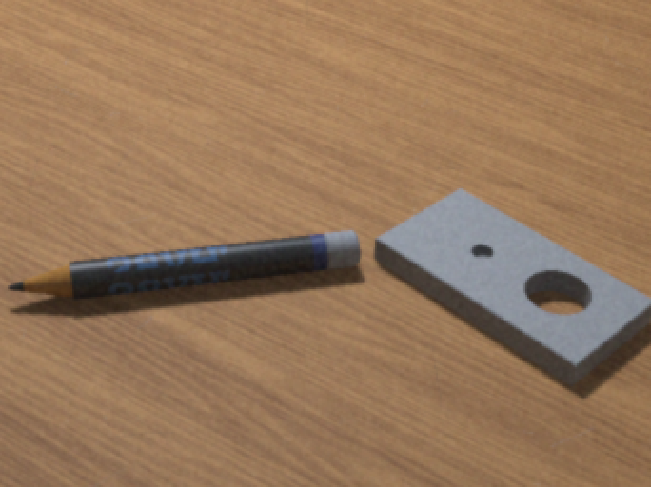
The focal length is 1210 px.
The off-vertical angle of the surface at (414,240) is 90 deg.
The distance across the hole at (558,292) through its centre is 23 millimeters.
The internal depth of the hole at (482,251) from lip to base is 3 millimeters.
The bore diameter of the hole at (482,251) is 8 millimeters.
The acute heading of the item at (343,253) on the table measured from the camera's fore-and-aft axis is 75 deg.
